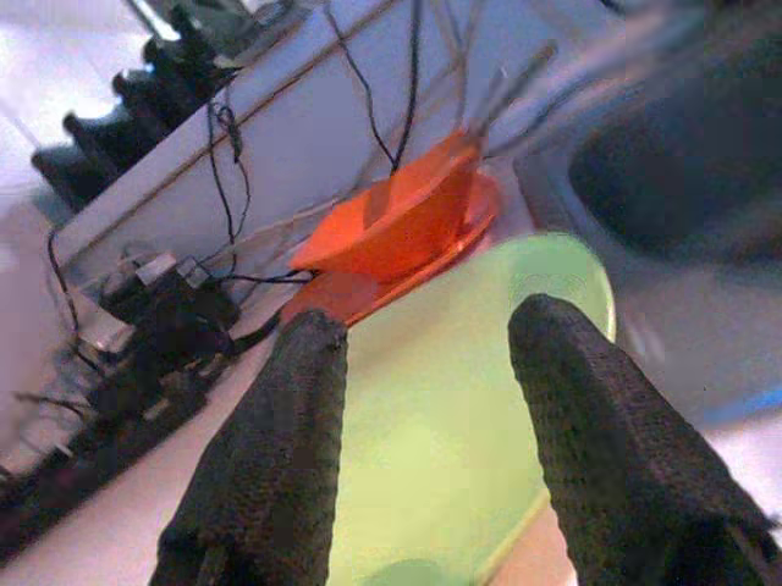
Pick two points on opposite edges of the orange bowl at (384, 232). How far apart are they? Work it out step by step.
Physical size ≈ 12.9 cm
Edges: (324, 270), (474, 176)
Size in pixels = √((474 − 324)² + (270 − 176)²) = 177 px
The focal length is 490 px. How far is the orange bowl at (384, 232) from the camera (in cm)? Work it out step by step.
Distance = focal length × physical size / size in pixels = 490 × 12.9 / 177 = 35.7 cm
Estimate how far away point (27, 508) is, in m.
0.417
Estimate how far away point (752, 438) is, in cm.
13.2
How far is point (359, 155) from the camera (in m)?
0.567
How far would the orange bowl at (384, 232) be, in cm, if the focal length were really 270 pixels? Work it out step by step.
Distance = focal length × physical size / size in pixels = 270 × 12.9 / 177 = 19.7 cm
